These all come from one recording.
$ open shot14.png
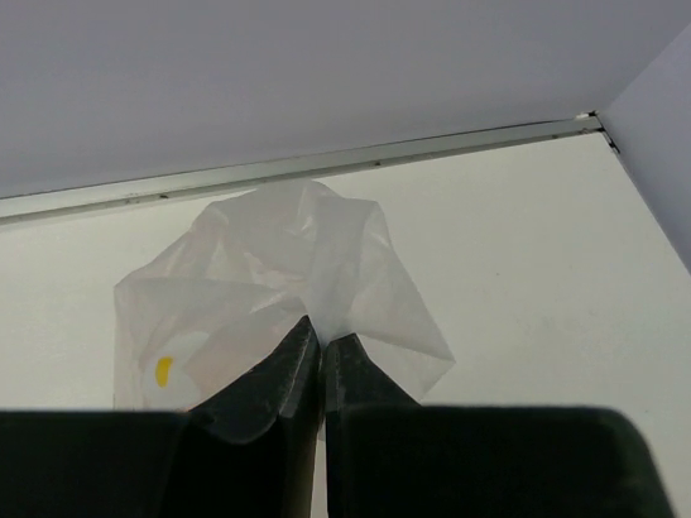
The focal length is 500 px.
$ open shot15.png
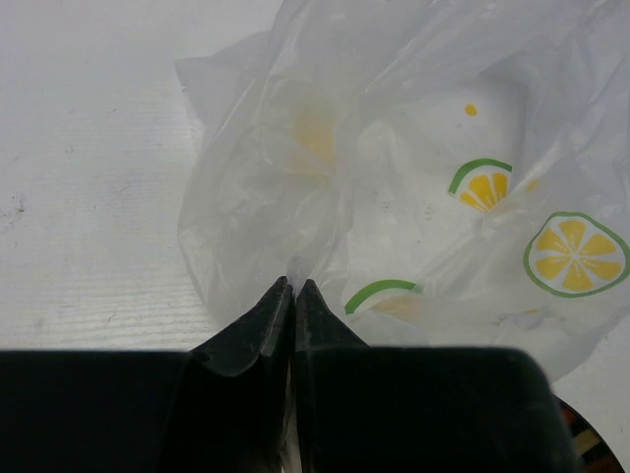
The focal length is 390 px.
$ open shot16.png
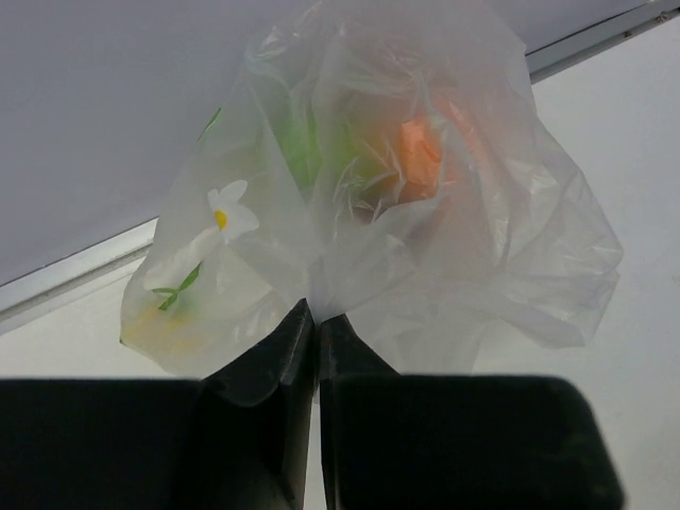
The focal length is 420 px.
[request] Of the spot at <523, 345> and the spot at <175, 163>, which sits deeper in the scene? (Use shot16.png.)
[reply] The spot at <523, 345>.
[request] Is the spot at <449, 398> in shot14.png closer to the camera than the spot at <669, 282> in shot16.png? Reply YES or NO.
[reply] NO.
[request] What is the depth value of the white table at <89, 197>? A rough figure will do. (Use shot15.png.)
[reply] 0.25 meters.
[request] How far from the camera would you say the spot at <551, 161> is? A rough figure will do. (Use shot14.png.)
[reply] 0.69 meters.
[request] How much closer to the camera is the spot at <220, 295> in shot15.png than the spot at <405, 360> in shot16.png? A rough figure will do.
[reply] 0.07 meters.
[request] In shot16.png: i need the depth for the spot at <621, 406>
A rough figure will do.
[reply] 0.34 meters.
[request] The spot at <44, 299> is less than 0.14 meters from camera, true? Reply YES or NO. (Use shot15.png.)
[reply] NO.
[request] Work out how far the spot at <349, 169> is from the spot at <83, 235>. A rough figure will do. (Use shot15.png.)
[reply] 0.19 meters.
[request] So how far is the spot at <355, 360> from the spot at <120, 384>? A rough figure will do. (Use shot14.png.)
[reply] 0.39 meters.
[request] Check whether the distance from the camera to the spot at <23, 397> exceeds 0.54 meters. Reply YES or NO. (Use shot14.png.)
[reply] NO.
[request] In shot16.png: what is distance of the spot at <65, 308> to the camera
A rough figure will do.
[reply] 0.34 meters.
